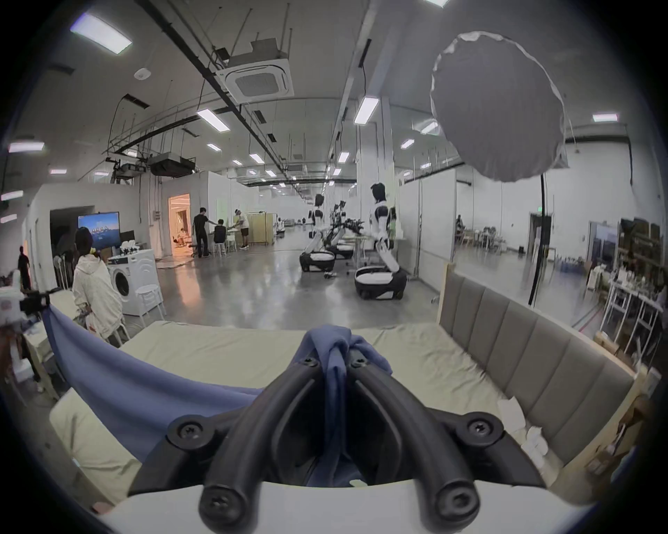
Need the closer of the spot at pixel (471, 301) and the spot at pixel (223, 308) to the camera.
Measured from the camera, the closer of the spot at pixel (471, 301) and the spot at pixel (223, 308) is the spot at pixel (471, 301).
Tell me the distance from the viewpoint to the spot at pixel (300, 118).
The camera depth at the spot at pixel (300, 118) is 5.98 m.
Depth of the spot at pixel (388, 267) from the viewer?
The camera depth at the spot at pixel (388, 267) is 2.75 m.
